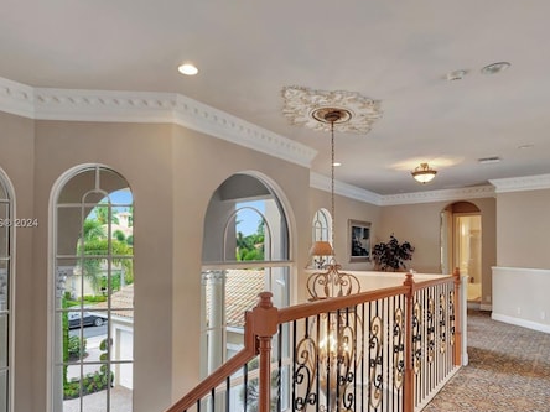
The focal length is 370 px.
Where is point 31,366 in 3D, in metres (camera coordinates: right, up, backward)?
(-2.25, -1.49, -3.39)

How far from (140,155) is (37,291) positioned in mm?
1596

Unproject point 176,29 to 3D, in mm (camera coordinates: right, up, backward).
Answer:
(-645, 1157, -2514)

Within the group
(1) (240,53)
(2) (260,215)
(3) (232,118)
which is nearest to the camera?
(1) (240,53)

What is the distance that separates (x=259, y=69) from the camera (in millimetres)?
3074

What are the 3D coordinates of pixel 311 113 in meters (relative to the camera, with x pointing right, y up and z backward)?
(0.39, 0.97, -4.00)

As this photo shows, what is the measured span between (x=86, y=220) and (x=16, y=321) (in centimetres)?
108

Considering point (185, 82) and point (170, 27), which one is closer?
point (170, 27)

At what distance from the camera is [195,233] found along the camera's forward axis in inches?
150

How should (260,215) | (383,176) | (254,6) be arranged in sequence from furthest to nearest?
(383,176) > (260,215) > (254,6)

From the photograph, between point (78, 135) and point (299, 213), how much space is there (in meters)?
2.97

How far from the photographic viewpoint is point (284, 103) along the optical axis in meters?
3.77

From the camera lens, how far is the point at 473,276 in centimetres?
989

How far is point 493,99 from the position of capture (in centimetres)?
362

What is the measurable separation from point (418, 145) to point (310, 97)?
2344 mm

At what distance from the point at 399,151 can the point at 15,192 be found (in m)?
4.80

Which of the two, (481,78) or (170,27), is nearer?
(170,27)

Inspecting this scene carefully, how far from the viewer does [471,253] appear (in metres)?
10.1

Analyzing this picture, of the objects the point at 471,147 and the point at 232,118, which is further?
the point at 471,147

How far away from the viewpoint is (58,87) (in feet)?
11.3

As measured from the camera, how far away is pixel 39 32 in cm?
259

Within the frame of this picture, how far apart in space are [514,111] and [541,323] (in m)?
4.79

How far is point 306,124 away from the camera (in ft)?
14.3
